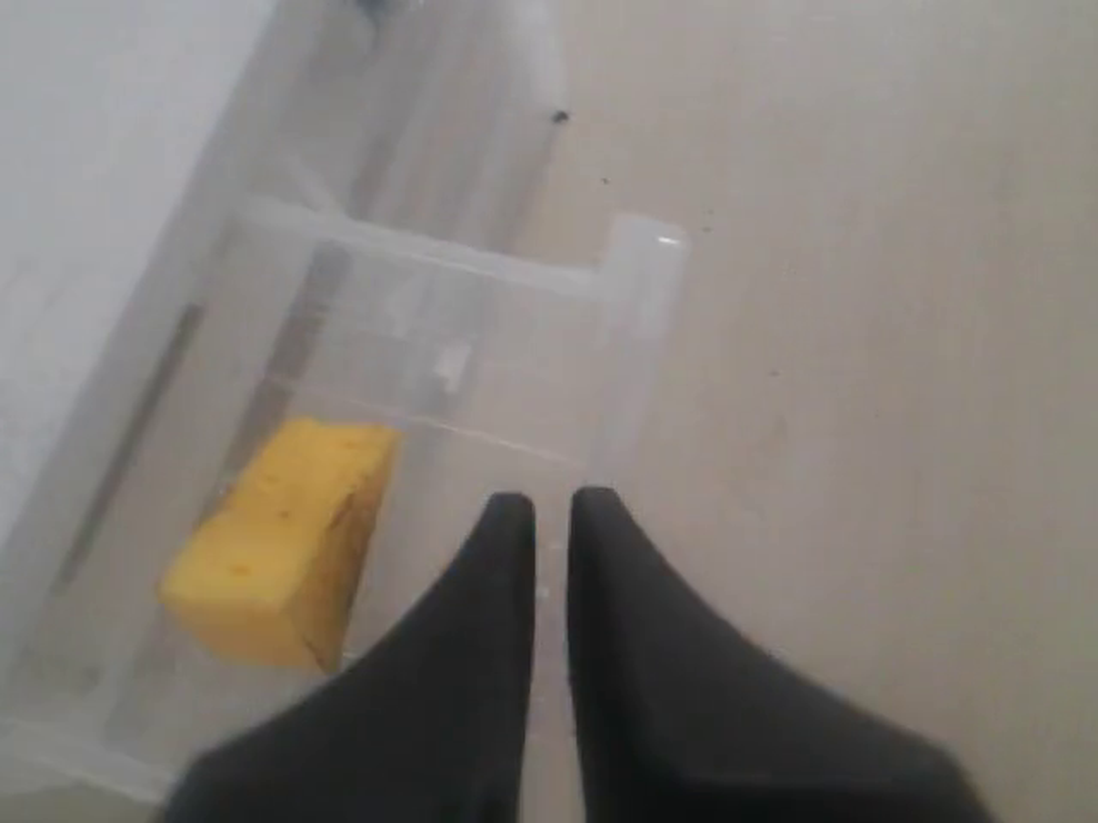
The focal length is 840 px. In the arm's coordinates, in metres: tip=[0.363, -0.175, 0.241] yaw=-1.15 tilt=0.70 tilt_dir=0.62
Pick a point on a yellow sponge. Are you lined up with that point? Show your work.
Yellow sponge: at (261, 583)
Spot straight below the gripper: (645, 640)
Gap right in the image ≈ -0.080 m
Gap up in the image ≈ 0.008 m
Image right, in the arm's axes = (cos(yaw), sin(yaw)) = (cos(-1.15), sin(-1.15)) = (0.408, -0.913)
Image up, in the arm's axes = (-sin(yaw), cos(yaw)) = (0.913, 0.408)
Move = gap right × image right + gap up × image up = -0.080 × (0.408, -0.913) + 0.008 × (0.913, 0.408) = (-0.025, 0.076) m
Goal = tip + move = (0.363, -0.175) + (-0.025, 0.076) = (0.338, -0.099) m
Distance to move = √((-0.025)² + 0.076²) = 0.080 m
Lined up (within 0.02 m)? 0.080 ≥ 0.02, so no
